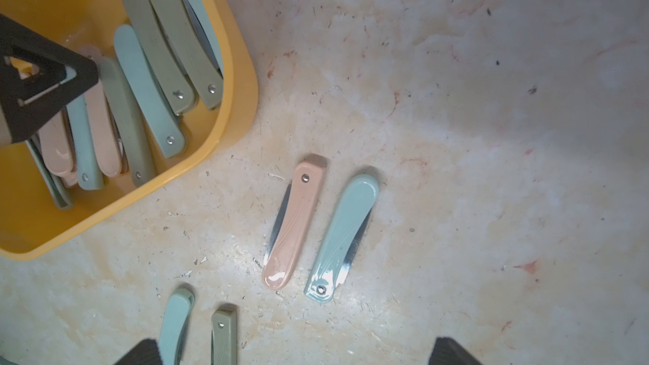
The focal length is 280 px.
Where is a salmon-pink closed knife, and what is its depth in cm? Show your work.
Location: (293, 223)
Edges: (269, 288), (313, 163)
Size in the image = √((313 - 269)² + (288 - 163)²) = 133 px
Real size ≈ 9.9 cm
Depth = focal length × real size / size in the image = 280 × 9.9 / 133 = 20.8 cm
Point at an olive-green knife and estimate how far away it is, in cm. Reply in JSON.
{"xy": [223, 356], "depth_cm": 24.7}
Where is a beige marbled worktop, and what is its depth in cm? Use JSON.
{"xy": [510, 137], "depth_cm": 17.1}
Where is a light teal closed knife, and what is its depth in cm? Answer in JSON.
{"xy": [343, 235], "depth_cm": 19.9}
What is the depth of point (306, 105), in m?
0.198
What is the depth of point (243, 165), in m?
0.219
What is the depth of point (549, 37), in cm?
15.8
